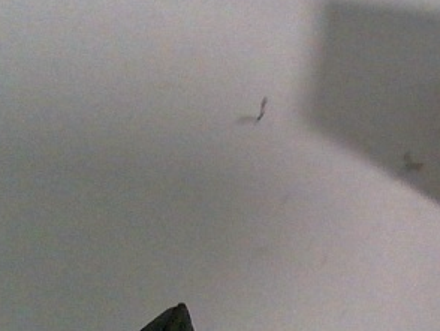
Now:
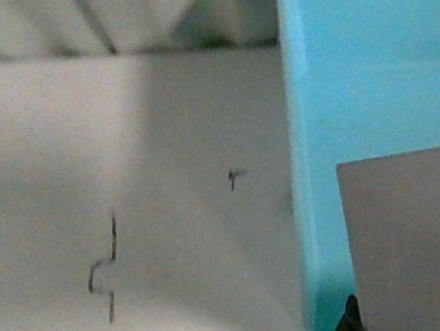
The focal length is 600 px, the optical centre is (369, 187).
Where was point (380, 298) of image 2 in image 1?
moved
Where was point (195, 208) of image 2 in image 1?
out of view
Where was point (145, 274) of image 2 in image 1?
out of view
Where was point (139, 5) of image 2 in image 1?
out of view
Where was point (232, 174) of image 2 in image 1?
out of view
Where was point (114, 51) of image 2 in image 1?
out of view
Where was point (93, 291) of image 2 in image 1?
out of view
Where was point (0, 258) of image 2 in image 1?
out of view
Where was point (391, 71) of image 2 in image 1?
out of view
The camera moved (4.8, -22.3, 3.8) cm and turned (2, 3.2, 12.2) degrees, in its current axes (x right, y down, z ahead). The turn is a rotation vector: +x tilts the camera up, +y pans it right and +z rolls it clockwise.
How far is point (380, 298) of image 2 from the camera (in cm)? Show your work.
In image 1: it moved, so can't triangulate
Depth by eye ≈ 9.1 cm
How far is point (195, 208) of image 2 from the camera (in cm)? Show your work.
In image 1: out of view, so can't triangulate
Depth by eye ≈ 38.8 cm
